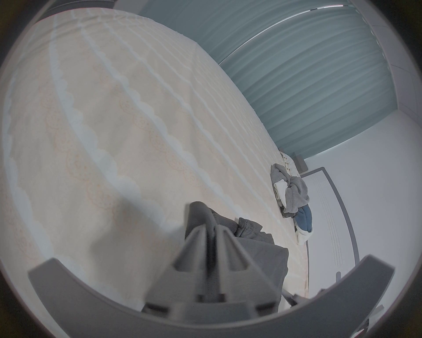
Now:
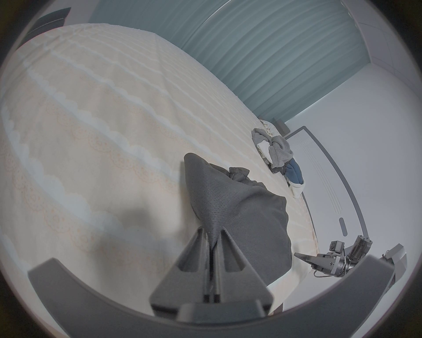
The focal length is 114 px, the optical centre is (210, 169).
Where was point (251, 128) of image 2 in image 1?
[271, 163]
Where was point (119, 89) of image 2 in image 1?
[132, 91]
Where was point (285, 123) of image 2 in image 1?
[305, 160]
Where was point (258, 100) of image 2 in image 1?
[283, 131]
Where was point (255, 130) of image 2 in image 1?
[275, 165]
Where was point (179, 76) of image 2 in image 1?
[209, 91]
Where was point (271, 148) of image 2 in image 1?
[288, 190]
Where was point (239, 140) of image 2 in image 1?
[257, 177]
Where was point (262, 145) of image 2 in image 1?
[279, 185]
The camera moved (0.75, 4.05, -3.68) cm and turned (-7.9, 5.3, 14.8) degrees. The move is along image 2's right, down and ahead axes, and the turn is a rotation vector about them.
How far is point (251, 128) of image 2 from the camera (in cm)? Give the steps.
Match in image 1: (271, 163)
Lens distortion: too large to triangulate
Depth ≈ 58.5 cm
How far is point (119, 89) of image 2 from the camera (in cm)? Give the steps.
Match in image 1: (132, 91)
Lens distortion: too large to triangulate
Depth ≈ 12.4 cm
